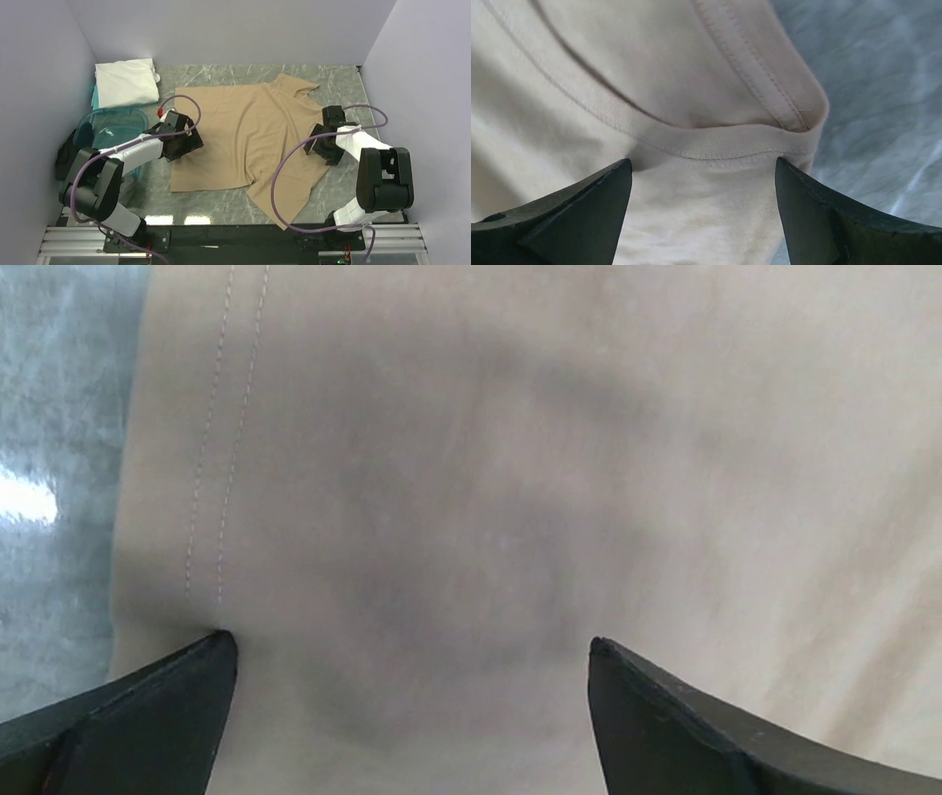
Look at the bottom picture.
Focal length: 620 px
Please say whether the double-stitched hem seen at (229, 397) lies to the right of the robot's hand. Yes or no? No.
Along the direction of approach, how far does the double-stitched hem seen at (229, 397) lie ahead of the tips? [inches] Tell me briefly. Close to 1.3 in.
